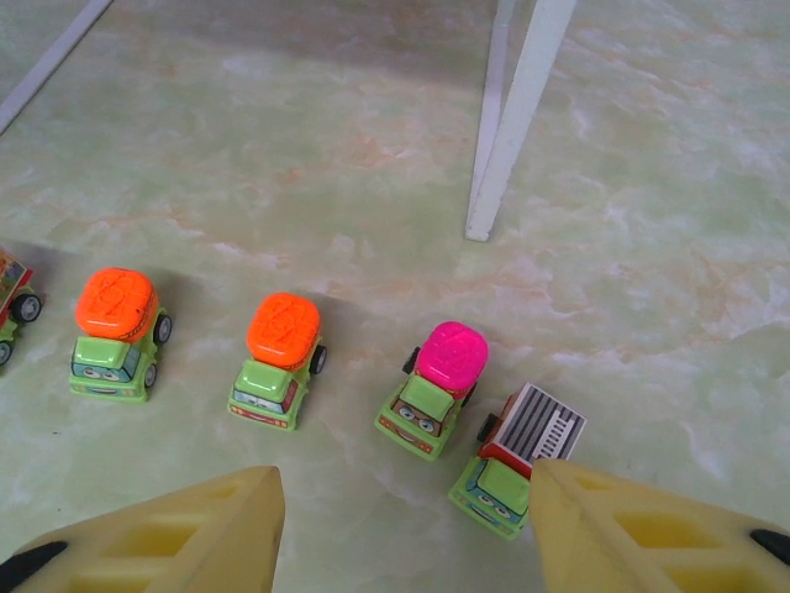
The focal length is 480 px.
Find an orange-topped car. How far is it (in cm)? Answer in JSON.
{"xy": [284, 336], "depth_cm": 18.8}
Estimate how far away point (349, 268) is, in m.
0.246
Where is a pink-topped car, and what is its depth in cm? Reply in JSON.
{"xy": [417, 416], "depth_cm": 18.6}
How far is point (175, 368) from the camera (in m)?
0.214
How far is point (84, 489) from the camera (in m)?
0.187
